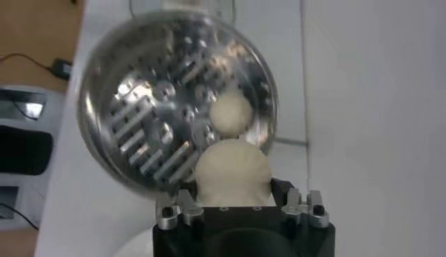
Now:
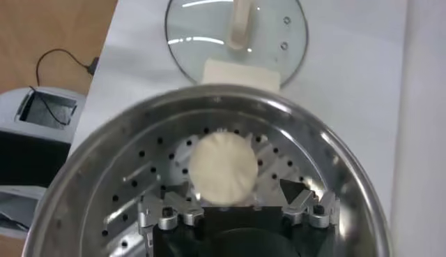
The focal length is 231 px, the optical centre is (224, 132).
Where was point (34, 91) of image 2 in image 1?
[2, 90]
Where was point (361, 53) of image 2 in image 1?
[273, 15]
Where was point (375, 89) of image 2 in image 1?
[285, 38]
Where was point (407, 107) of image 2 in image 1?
[307, 47]
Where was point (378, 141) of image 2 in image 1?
[292, 72]
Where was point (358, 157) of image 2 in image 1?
[280, 83]
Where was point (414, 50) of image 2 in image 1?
[307, 10]
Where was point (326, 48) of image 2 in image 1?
[248, 13]
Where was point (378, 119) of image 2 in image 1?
[290, 57]
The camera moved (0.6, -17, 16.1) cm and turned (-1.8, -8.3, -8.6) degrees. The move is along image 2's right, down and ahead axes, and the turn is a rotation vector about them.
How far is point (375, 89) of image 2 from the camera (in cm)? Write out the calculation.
Match in image 1: (285, 38)
Lens distortion: small
Without the rotation = (285, 38) rotated by (1.8, 8.3, 8.6) degrees = (339, 37)
Shift in y = 37 - 89 = -52 px
Pixels from centre = 37 - 132 = -95 px
Depth = (focal length * move down - pixels from centre * move ahead) / shift = (231 * (-17) - (-95) * 16.1) / (-52) = (-3927 - (-1529.5)) / (-52) = -2397.5 / (-52) = 46.1 cm
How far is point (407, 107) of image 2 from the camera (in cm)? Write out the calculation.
Match in image 1: (307, 47)
Lens distortion: small
Without the rotation = (307, 47) rotated by (1.8, 8.3, 8.6) degrees = (362, 49)
Shift in y = 49 - 107 = -58 px
Pixels from centre = 49 - 132 = -83 px
Depth = (focal length * move down - pixels from centre * move ahead) / shift = (231 * (-17) - (-83) * 16.1) / (-58) = (-3927 - (-1336.3)) / (-58) = -2590.7 / (-58) = 44.7 cm
